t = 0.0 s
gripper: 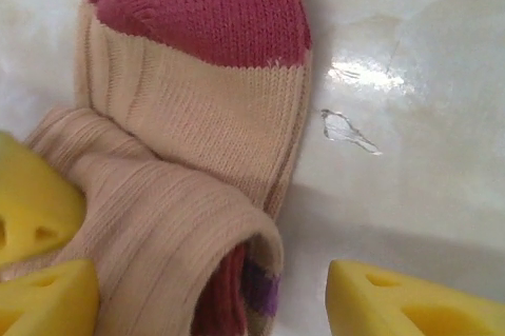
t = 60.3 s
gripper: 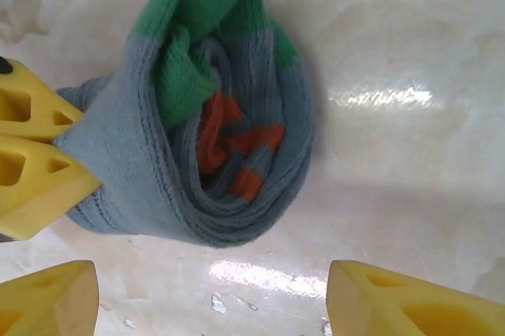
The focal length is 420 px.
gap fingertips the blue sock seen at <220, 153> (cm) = 5
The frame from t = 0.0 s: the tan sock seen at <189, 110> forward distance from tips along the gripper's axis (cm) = 4
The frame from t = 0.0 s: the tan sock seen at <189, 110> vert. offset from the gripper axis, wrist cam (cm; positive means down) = -2
